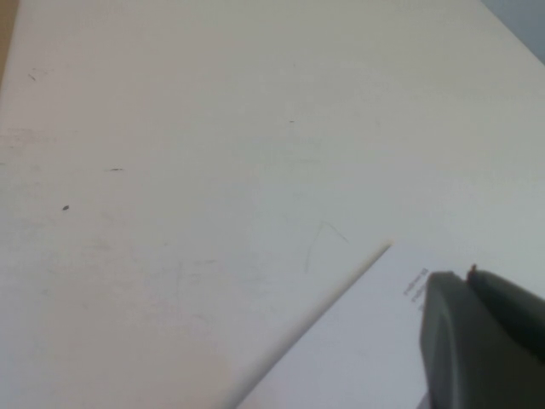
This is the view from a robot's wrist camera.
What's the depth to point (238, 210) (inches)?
13.0 in

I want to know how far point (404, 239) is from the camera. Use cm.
31.8 cm

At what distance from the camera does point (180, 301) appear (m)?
0.273 m

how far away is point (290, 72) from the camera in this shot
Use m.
0.479 m

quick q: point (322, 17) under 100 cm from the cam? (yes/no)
yes

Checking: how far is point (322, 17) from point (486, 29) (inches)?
7.2 in

